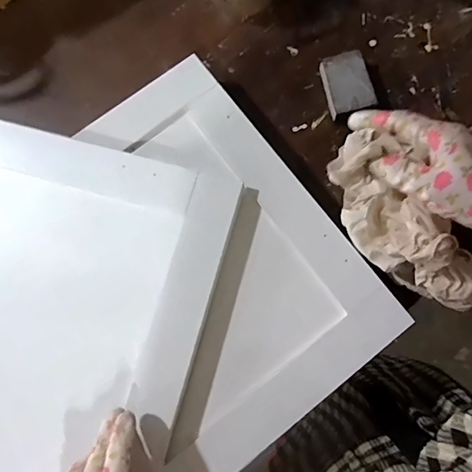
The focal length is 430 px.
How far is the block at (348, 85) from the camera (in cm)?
48.5
